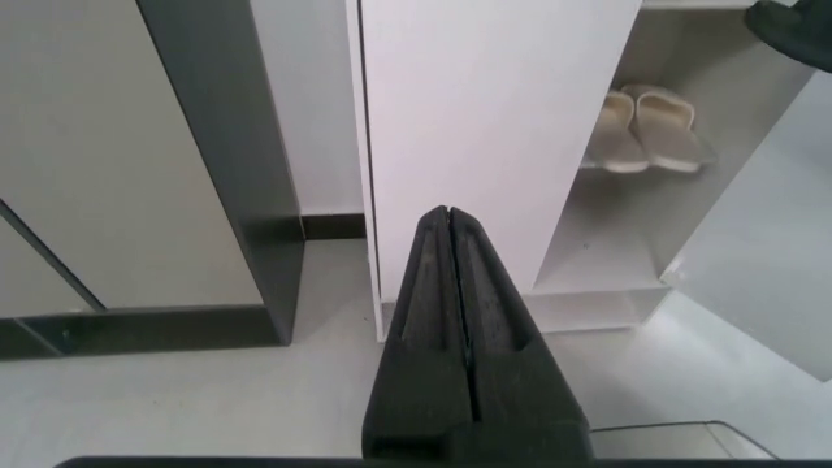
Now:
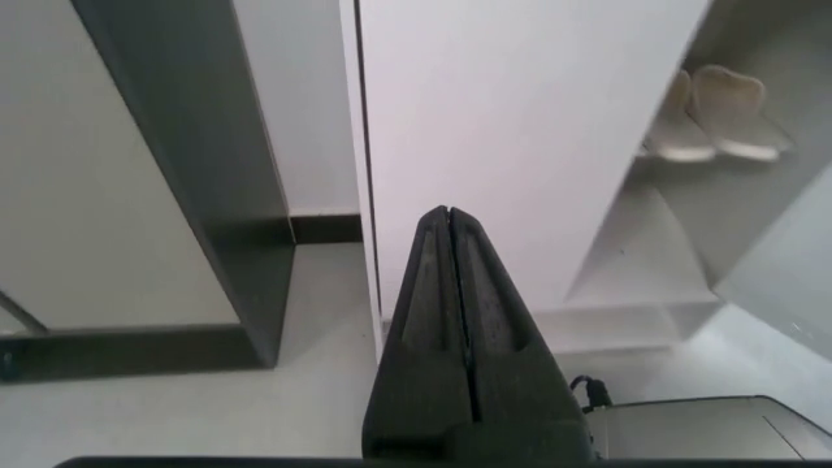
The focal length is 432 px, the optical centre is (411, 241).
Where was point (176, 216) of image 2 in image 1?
[219, 215]
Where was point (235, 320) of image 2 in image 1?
[260, 301]
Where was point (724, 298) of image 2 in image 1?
[669, 285]
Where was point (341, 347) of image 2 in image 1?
[346, 328]
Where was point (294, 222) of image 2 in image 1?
[304, 221]
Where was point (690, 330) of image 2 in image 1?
[647, 314]
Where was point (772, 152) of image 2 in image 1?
[694, 166]
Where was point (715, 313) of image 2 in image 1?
[664, 299]
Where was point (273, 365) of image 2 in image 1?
[289, 343]
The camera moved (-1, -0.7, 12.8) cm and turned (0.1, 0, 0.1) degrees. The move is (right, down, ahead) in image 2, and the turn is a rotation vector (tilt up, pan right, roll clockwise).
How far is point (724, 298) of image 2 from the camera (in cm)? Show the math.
In image 1: (669, 285)
Lens distortion: small
With the camera's turn undone = (669, 285) rotated by (-0.1, 0, -0.1) degrees = (669, 285)
Parallax in x = 669 − 724 = -55 px
Pixels from centre = 669 − 411 = 258 px
Depth = (focal length × move right − pixels from centre × move ahead) ÷ parallax = (432 × (-1) − 258 × 12.8) ÷ (-55) = (-432 − 3302.4) ÷ (-55) = -3734.4 ÷ (-55) = 67.9 cm
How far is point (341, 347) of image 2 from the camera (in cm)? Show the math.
In image 1: (346, 328)
Lens distortion: small
With the camera's turn undone = (346, 328) rotated by (-0.1, 0, -0.1) degrees = (346, 329)
Parallax in y = 329 − 347 = -18 px
Pixels from centre = 329 − 241 = 88 px
Depth = (focal length × move down − pixels from centre × move ahead) ÷ parallax = (432 × (-0.7) − 88 × 12.8) ÷ (-18) = (-302.4 − 1126.4) ÷ (-18) = -1428.8 ÷ (-18) = 79.4 cm
